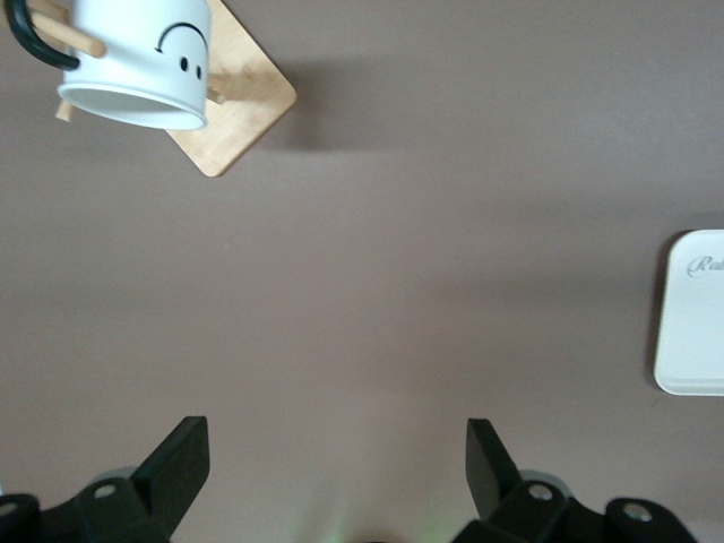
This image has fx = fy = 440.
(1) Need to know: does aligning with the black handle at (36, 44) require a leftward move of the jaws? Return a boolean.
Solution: True
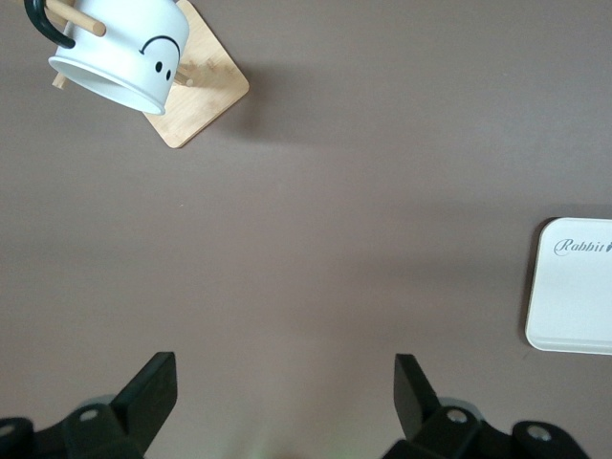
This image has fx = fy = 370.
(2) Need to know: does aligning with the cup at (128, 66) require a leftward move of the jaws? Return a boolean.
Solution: True
